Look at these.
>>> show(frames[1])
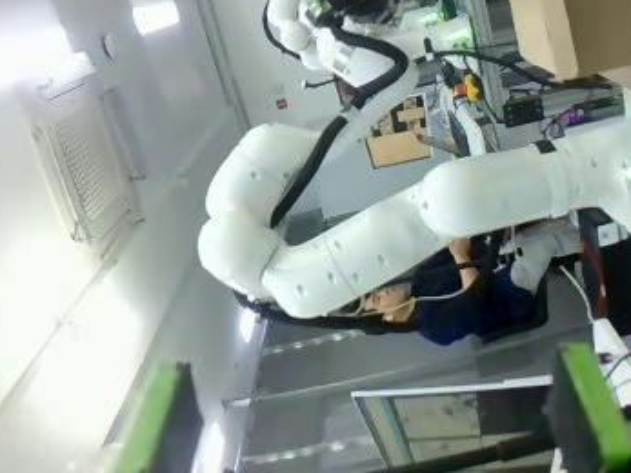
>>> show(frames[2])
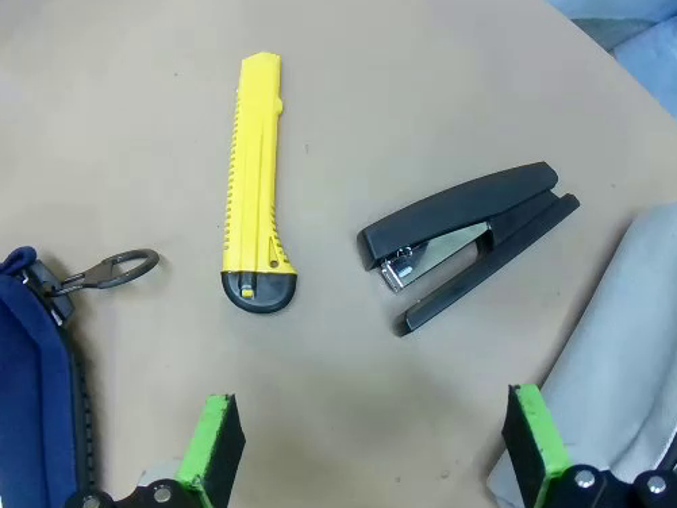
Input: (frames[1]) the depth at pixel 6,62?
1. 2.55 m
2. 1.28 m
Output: 1
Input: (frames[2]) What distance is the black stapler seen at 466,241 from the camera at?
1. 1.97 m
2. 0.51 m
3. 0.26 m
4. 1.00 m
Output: 3
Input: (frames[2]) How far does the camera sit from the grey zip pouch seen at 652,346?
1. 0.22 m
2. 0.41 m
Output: 1
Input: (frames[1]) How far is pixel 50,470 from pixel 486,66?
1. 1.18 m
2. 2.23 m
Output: 2
